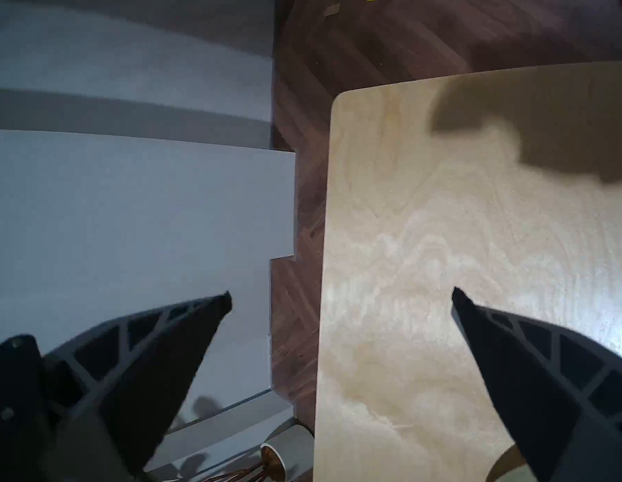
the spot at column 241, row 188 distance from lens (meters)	1.395
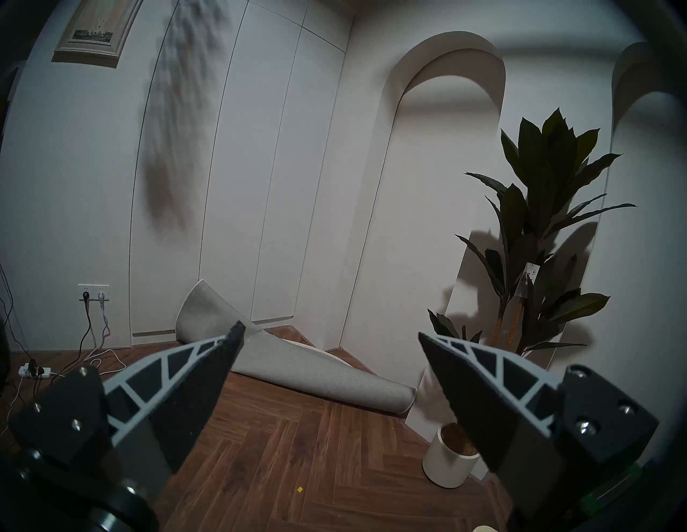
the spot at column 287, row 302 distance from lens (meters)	2.164
